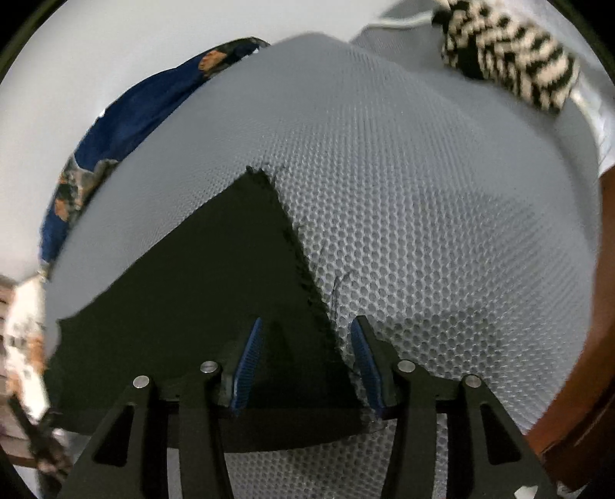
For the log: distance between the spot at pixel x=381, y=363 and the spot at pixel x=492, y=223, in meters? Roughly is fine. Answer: I get 0.10 m.
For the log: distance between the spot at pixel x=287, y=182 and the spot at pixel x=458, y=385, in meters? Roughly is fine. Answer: I get 0.15 m.
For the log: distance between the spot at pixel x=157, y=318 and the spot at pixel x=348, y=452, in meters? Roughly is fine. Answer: I get 0.16 m.
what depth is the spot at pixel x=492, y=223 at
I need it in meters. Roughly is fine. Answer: Approximately 0.10 m.
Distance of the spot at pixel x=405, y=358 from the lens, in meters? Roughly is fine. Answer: About 0.10 m.
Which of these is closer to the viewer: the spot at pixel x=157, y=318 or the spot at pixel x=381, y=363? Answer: The spot at pixel x=381, y=363, it seems.
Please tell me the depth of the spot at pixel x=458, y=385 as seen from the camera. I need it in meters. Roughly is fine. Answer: I'd estimate 0.06 m.
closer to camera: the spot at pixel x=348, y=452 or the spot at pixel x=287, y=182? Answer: That's the spot at pixel x=348, y=452.
